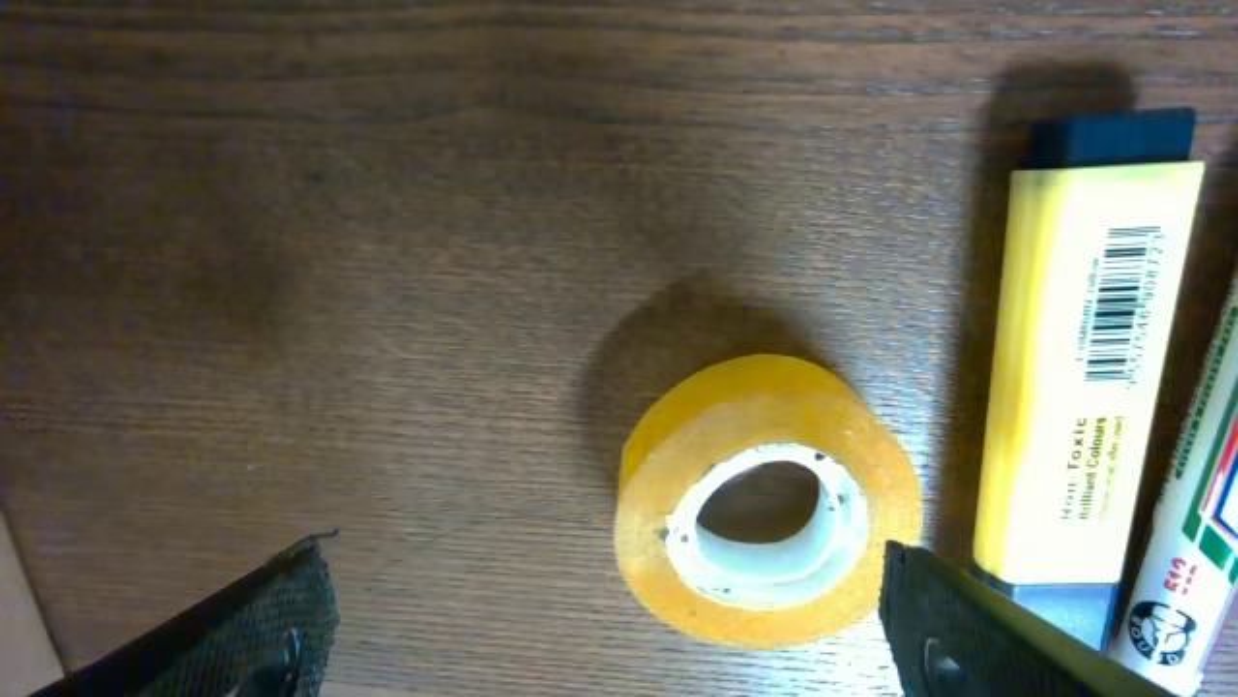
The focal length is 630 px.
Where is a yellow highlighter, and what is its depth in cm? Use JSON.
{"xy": [1107, 181], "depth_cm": 9.6}
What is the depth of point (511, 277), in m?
0.12
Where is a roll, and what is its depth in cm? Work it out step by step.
Pixel: (763, 409)
Opposite edges: (647, 606), (872, 413)
Apparent size = √((872 - 647)² + (606 - 413)²) = 296 px
Physical size ≈ 5.5 cm
Depth = focal length · physical size / apparent size = 630 · 5.5 / 296 = 11.7 cm
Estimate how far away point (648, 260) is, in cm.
11.8
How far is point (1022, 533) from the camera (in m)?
0.11
